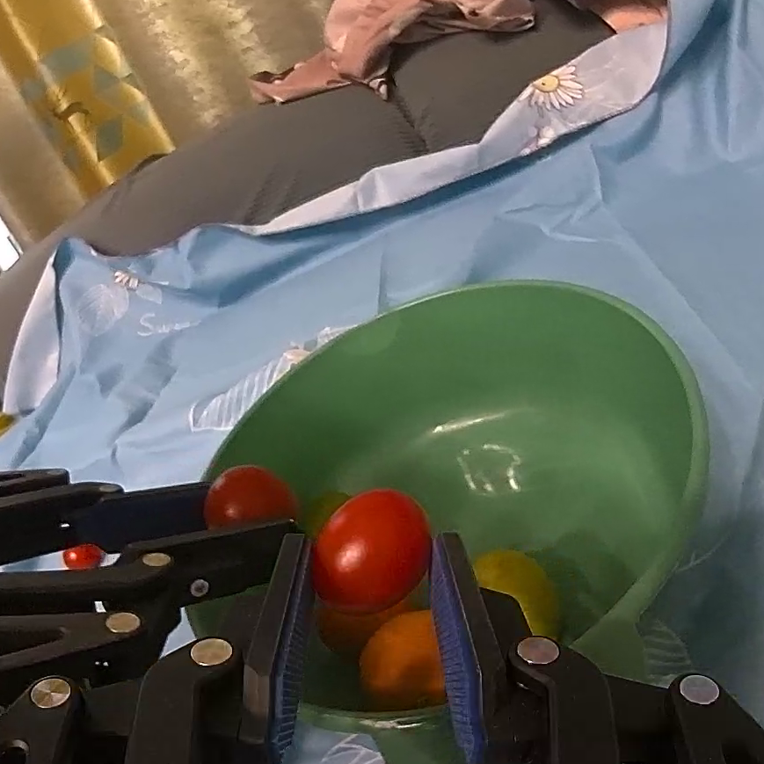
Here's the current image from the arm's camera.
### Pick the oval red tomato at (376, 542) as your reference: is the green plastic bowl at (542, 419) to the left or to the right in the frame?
right

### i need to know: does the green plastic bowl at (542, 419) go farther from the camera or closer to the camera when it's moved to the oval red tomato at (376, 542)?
closer

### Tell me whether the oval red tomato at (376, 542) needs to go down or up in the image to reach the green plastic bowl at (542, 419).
up

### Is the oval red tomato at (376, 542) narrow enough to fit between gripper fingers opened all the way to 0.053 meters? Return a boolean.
true

